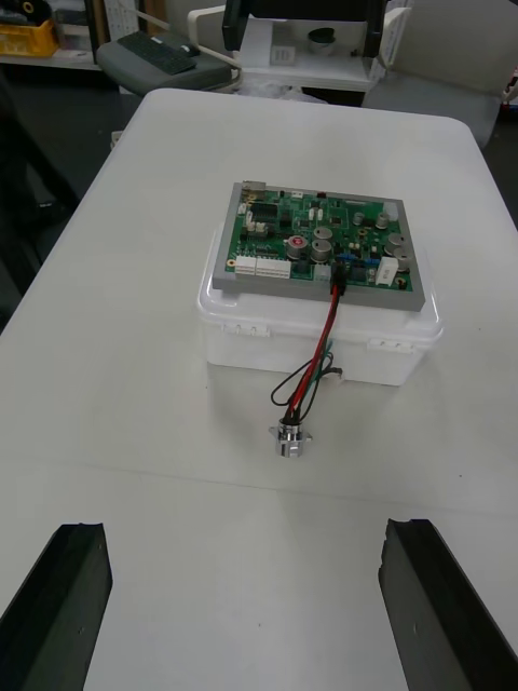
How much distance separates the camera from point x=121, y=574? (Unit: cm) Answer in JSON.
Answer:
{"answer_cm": 35.7}
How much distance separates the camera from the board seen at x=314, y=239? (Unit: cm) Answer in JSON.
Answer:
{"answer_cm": 40.1}
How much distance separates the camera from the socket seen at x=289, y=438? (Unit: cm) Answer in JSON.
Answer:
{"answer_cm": 38.0}
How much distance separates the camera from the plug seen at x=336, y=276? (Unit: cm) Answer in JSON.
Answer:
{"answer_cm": 37.0}
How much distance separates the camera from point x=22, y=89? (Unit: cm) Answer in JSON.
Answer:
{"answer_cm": 239.5}
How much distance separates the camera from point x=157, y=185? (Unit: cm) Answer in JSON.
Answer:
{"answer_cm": 71.7}
